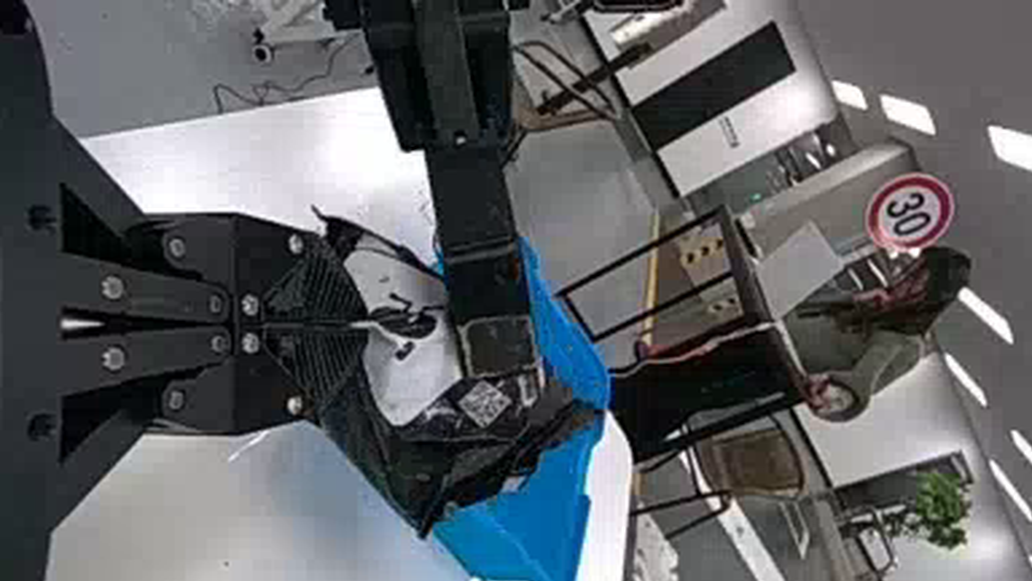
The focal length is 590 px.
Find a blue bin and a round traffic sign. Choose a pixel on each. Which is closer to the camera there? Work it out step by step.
Blue bin: at (538, 525), depth ≈ 48.6 cm
Round traffic sign: at (915, 205), depth ≈ 325.7 cm
Comparison: 48.6 < 325.7
Closer: blue bin
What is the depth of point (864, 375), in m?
1.761
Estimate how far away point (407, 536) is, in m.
0.414
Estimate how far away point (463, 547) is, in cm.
42.3
